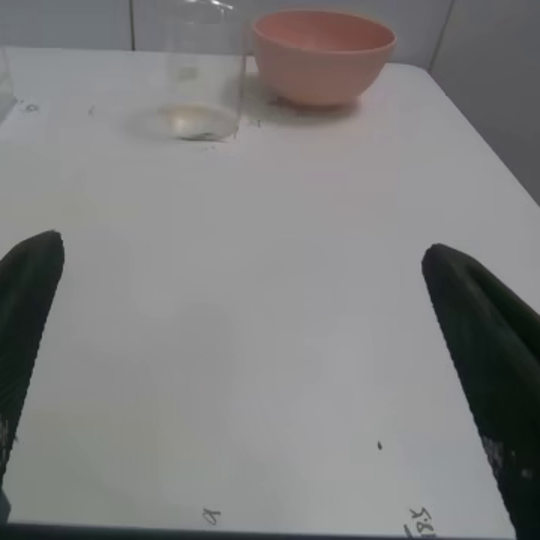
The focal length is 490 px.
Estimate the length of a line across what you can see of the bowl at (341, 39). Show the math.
Real size: about 12.9 cm
Edge pixels: (255, 57), (389, 57)
Apparent size = 389 - 255 = 134 px
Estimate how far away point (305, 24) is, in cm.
55.8
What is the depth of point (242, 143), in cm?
46.2
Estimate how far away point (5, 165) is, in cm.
42.3
